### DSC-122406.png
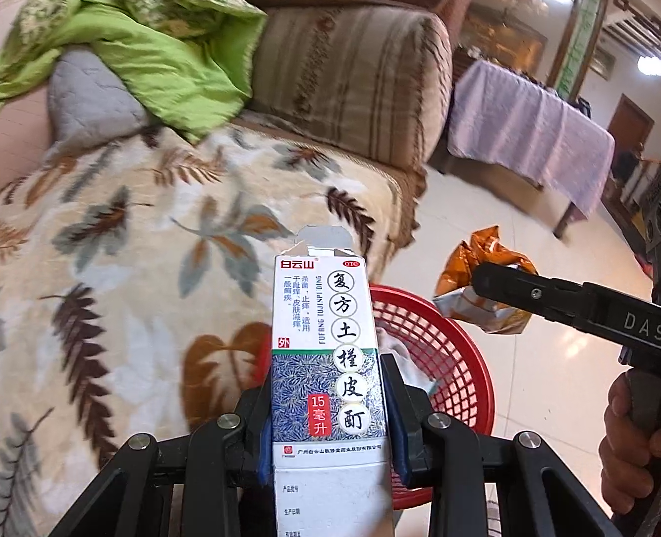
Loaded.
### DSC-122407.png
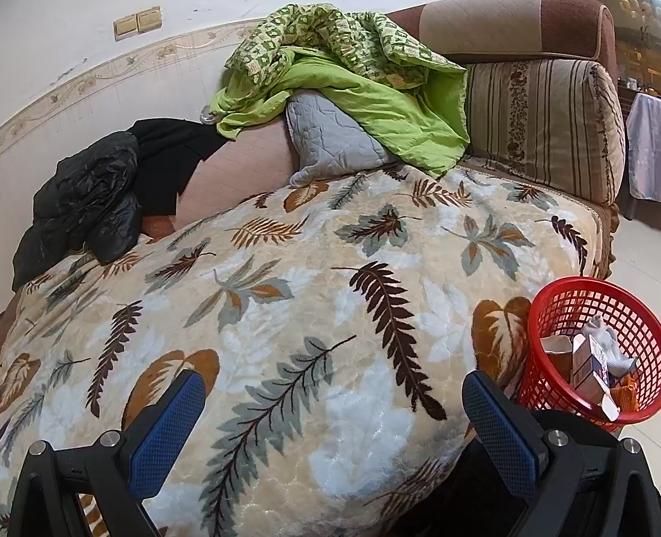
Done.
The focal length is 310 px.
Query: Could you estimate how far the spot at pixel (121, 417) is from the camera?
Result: Approximately 24 centimeters
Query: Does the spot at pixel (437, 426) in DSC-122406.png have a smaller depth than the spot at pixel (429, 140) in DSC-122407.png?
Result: Yes
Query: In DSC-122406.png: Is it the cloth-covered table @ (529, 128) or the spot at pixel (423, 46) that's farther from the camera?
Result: The cloth-covered table @ (529, 128)
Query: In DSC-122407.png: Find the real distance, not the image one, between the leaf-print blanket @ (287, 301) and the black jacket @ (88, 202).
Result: Approximately 63 centimeters
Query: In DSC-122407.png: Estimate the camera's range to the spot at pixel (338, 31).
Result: Approximately 72 centimeters
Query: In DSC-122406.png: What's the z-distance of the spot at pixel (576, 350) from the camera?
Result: Approximately 88 centimeters
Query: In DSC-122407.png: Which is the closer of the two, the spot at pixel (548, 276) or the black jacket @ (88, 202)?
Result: The spot at pixel (548, 276)
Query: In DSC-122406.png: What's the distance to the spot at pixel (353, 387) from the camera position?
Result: Approximately 9 centimeters
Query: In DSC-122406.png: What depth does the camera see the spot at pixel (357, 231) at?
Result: Approximately 40 centimeters
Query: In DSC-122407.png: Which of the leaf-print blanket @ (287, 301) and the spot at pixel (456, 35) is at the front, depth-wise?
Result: The leaf-print blanket @ (287, 301)
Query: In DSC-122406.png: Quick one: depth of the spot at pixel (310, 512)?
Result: Approximately 6 centimeters
